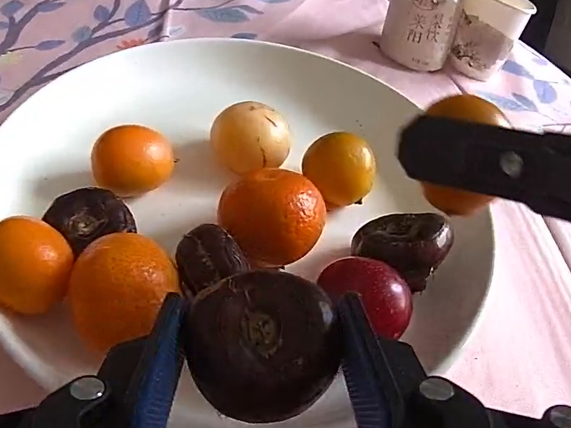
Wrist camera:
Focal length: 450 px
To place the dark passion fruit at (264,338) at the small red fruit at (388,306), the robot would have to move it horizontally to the right in the image.
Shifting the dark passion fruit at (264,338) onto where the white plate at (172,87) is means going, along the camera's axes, 57 millimetres left, 101 millimetres up and 178 millimetres forward.
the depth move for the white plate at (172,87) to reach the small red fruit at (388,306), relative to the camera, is closer
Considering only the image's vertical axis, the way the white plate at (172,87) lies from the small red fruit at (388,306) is up.
